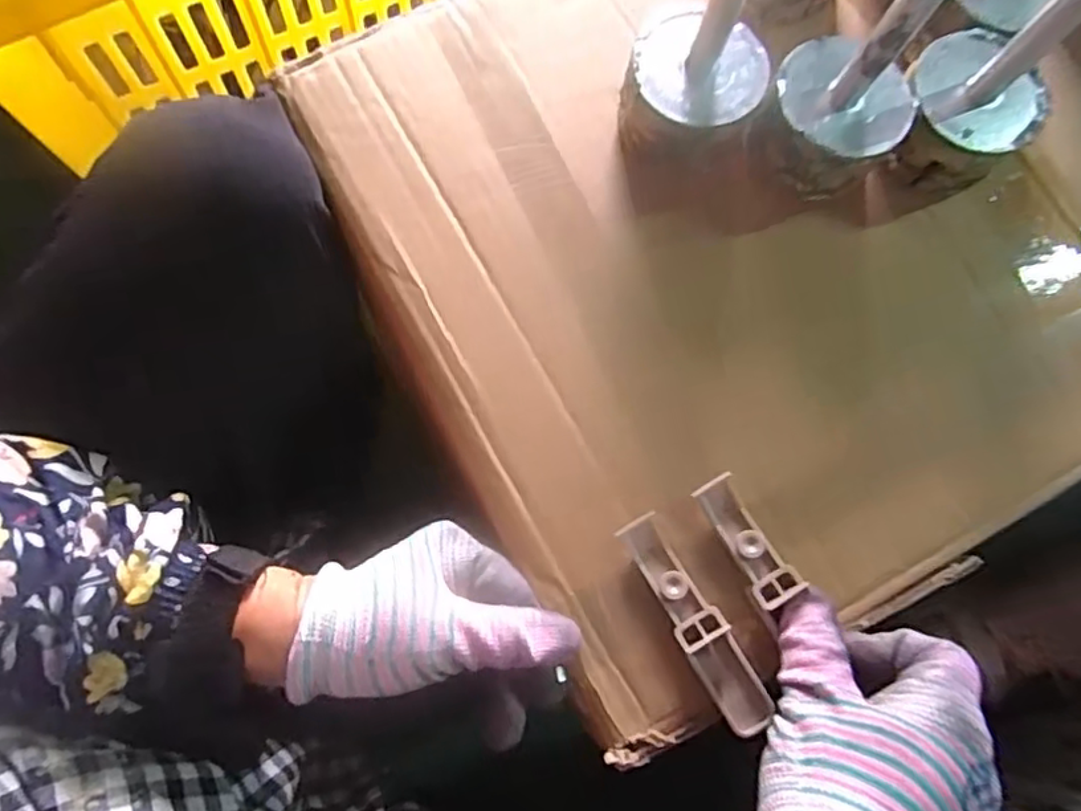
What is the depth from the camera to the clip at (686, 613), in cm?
31.8
